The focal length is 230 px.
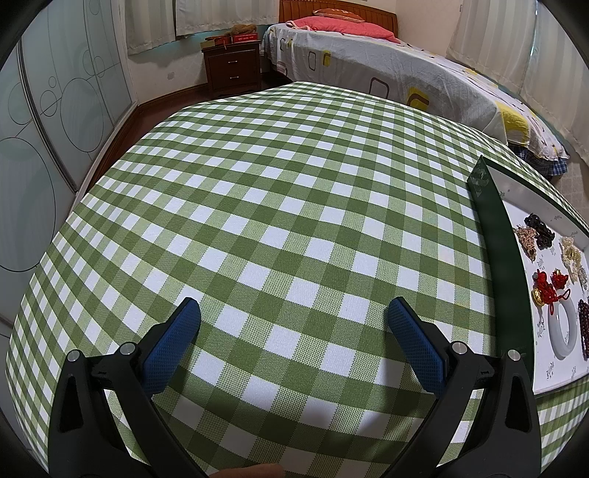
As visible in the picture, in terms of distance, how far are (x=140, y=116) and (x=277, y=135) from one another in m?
2.130

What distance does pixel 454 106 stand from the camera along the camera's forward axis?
0.370m

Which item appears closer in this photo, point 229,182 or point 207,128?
point 229,182

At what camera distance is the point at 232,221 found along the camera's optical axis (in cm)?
14.8

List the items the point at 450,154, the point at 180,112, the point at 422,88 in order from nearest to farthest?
the point at 450,154 → the point at 180,112 → the point at 422,88

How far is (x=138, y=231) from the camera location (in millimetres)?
143

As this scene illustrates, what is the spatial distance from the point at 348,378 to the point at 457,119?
0.575m

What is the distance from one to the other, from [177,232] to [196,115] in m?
0.204

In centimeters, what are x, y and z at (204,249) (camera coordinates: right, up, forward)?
(-5.7, -0.7, 13.5)

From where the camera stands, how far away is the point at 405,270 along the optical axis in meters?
0.127

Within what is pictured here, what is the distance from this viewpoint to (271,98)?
0.932ft

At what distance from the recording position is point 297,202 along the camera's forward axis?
6.25 inches

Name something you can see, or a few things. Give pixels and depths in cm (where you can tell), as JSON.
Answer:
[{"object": "wooden nightstand", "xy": [231, 72], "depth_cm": 143.1}, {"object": "dark green box", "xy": [494, 235]}, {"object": "bed", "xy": [387, 62], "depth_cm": 50.8}, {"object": "sliding glass wardrobe", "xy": [55, 110]}]

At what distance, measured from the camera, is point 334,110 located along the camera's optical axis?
0.842 feet

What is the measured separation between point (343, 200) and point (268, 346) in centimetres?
11.1

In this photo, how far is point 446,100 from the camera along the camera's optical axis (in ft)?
1.262

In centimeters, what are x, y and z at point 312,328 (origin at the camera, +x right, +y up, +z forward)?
(0.9, -4.6, 10.8)

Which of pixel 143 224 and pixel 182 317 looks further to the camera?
pixel 143 224
